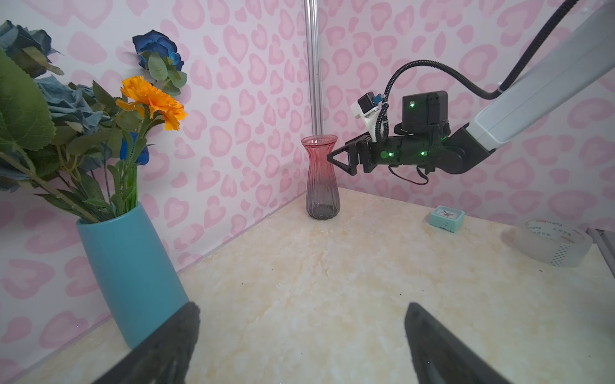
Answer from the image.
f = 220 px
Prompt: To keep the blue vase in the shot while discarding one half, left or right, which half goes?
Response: Right.

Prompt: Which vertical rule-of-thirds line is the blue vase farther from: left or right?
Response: Right.

